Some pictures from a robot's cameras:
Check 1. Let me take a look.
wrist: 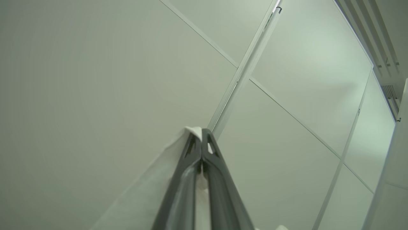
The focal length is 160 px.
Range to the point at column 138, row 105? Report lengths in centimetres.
43.7 cm
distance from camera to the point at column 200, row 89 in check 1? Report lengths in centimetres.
50.0 cm
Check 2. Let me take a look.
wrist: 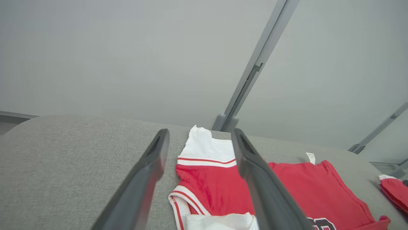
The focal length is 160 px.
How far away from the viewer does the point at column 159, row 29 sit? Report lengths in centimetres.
49.3 cm
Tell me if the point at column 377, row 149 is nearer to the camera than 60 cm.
No
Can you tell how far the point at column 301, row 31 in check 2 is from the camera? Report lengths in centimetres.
55.5 cm
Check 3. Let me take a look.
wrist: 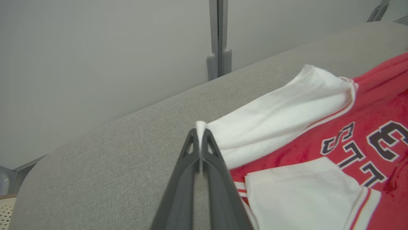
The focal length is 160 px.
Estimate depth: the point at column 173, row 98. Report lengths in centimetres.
33.5 cm
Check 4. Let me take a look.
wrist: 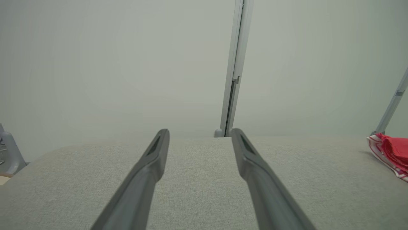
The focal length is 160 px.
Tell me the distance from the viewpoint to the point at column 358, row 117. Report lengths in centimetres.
89.8 cm
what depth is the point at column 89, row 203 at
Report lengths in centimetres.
23.2 cm
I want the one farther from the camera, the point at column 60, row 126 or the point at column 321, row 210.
The point at column 60, row 126
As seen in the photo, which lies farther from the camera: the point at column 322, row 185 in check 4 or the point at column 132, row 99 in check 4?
The point at column 132, row 99 in check 4
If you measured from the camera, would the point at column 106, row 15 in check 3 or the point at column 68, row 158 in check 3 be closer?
The point at column 68, row 158 in check 3
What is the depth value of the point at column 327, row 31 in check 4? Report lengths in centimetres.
67.2 cm
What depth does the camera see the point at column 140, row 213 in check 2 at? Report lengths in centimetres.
6.3 cm
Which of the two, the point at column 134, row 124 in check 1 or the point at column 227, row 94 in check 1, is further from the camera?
The point at column 227, row 94 in check 1
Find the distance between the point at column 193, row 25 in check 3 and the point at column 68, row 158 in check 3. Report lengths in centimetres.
50.3 cm
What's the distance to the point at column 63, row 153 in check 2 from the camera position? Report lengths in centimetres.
24.2 cm
